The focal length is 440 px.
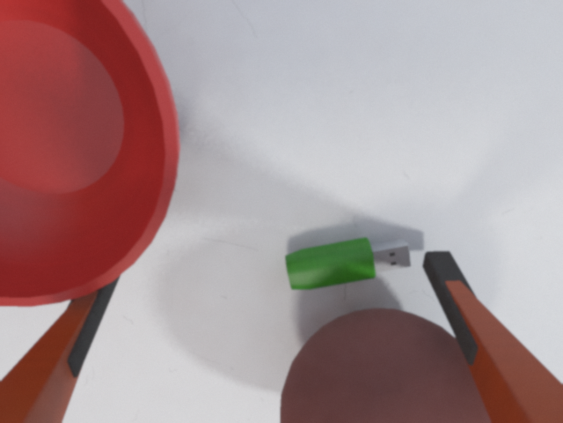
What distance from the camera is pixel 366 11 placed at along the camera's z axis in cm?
12.4

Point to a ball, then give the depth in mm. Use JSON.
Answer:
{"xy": [381, 374], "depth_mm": 114}

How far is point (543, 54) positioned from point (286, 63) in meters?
0.075

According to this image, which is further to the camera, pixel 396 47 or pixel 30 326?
pixel 30 326

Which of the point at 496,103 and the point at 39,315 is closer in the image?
the point at 496,103

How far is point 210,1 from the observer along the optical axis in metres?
0.123

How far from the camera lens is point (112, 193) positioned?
13.7 centimetres

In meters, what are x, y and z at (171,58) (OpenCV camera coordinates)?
(-0.032, -0.045, 0.129)

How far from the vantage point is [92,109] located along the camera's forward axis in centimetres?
13.1

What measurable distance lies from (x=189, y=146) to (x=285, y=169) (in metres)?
0.031

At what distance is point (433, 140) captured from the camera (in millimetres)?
139

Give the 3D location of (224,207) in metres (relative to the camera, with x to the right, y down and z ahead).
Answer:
(-0.019, -0.001, 0.147)

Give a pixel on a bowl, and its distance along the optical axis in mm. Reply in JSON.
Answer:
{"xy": [79, 147], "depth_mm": 135}

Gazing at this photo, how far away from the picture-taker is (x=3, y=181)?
13.9 cm

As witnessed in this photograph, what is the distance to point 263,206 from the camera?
0.147 m

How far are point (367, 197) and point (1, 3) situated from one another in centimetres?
11.9

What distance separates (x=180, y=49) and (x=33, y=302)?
82mm

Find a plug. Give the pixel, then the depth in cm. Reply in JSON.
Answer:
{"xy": [344, 263], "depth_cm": 14.2}

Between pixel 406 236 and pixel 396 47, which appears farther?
pixel 406 236

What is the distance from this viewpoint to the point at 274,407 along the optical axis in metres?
0.181
